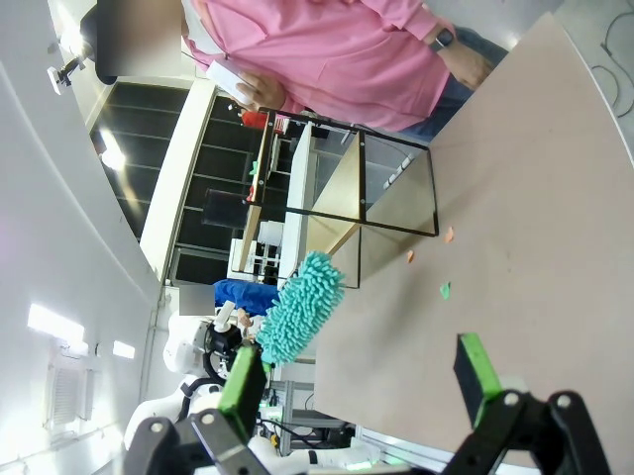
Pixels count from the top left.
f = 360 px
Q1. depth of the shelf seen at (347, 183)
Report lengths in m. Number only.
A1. 0.67

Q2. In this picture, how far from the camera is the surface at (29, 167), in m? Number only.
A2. 1.66

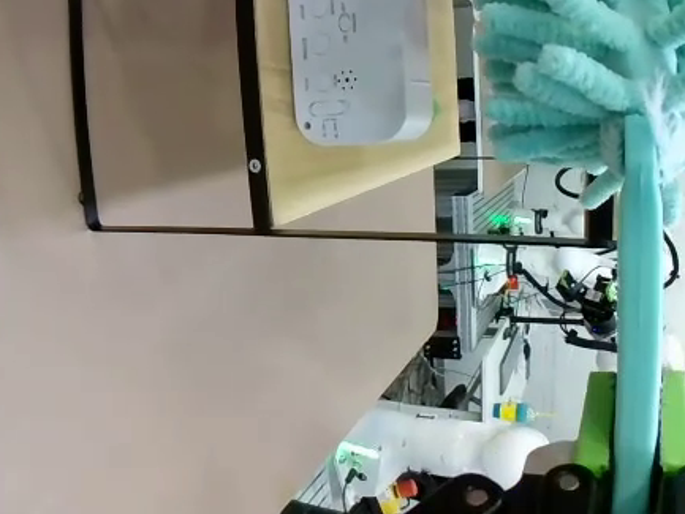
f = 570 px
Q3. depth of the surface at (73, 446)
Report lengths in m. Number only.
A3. 0.45

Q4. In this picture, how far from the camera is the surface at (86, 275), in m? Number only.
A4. 0.48

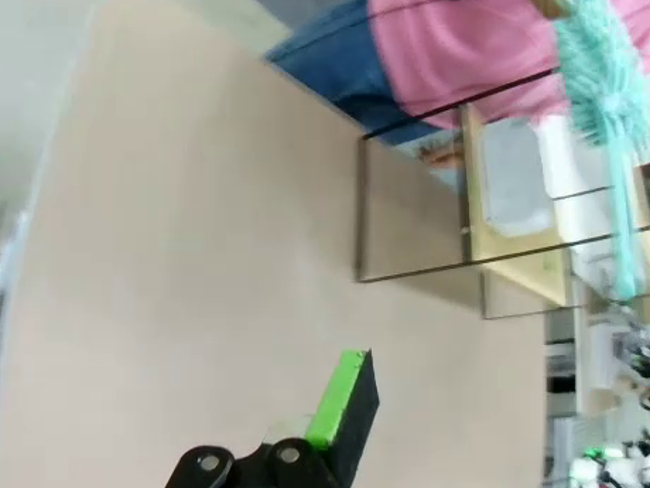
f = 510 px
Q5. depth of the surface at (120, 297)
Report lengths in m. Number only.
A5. 0.44

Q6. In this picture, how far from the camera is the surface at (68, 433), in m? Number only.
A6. 0.36

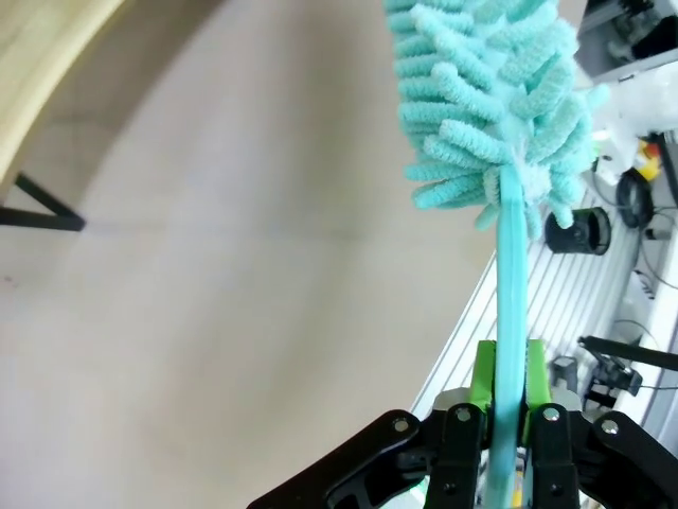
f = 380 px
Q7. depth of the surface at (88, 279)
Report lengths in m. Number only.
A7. 0.26

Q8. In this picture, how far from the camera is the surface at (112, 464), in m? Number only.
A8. 0.26

